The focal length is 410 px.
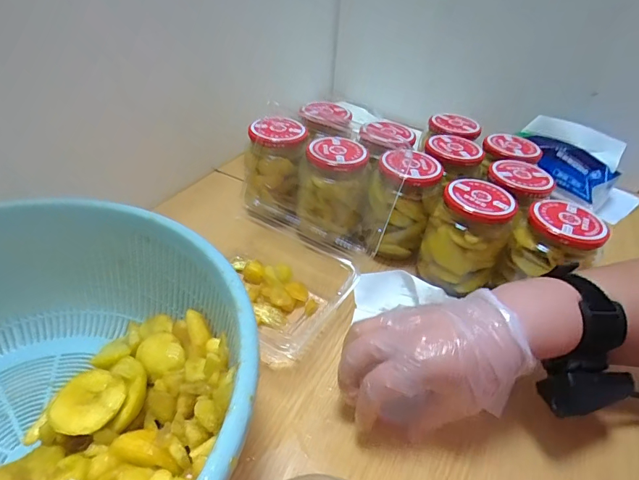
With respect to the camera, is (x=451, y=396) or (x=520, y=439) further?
(x=520, y=439)

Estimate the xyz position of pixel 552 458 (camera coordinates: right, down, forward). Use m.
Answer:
(0.187, 0.176, 0.331)

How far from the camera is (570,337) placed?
0.306 meters

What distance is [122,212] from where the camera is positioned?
335 mm

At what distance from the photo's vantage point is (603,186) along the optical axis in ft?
2.035

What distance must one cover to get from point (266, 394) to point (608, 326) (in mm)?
274

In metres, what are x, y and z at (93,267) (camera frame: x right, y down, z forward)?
(-0.200, 0.024, 0.365)

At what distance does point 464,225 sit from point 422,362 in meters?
0.176

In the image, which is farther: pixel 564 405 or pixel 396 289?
pixel 396 289

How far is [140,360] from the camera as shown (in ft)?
1.039

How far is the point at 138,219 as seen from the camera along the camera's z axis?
33.5 cm

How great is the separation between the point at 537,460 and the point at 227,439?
26.4cm

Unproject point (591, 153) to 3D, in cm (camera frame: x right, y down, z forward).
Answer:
(42.4, -13.5, 64.1)

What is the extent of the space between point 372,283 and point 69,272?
304 mm

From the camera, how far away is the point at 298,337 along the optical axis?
40.6cm

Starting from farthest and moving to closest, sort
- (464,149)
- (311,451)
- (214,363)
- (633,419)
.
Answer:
1. (464,149)
2. (633,419)
3. (311,451)
4. (214,363)

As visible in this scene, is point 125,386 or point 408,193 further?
point 408,193

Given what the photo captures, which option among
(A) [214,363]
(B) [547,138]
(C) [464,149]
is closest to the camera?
(A) [214,363]

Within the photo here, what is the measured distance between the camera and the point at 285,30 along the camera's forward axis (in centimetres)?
82.8

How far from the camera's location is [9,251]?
13.69 inches

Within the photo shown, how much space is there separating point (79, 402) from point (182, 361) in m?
0.070

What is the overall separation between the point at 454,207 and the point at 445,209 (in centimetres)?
1.4

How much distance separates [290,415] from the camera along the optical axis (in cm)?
34.4
